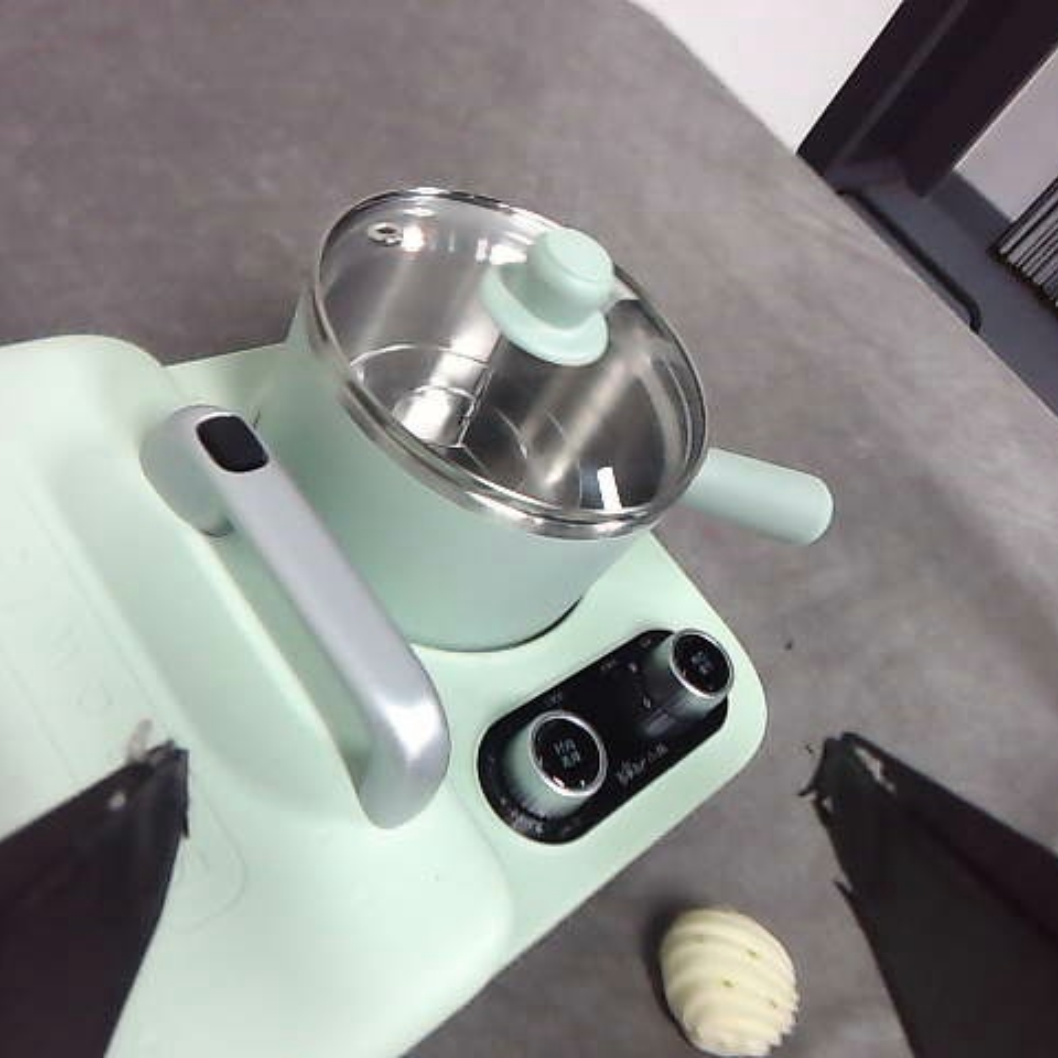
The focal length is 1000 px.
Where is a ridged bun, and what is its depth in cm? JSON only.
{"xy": [732, 979], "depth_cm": 38.7}
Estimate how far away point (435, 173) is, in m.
0.671
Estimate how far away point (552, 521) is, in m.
0.321
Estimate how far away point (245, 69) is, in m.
0.644
